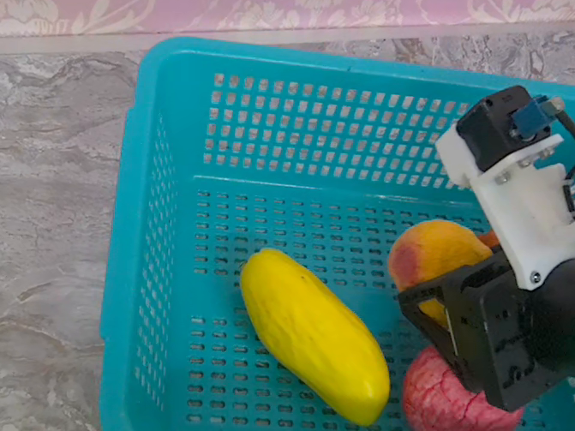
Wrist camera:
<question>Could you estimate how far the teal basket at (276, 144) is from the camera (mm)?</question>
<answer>444 mm.</answer>
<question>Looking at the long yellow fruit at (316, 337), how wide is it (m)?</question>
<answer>That'd be about 0.052 m.</answer>
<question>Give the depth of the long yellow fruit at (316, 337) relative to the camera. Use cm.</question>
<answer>It's about 36.0 cm away.</answer>
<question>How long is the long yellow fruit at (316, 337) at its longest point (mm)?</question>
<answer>It measures roughly 120 mm.</answer>
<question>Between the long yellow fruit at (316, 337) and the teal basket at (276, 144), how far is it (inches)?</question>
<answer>roughly 5.9 in</answer>
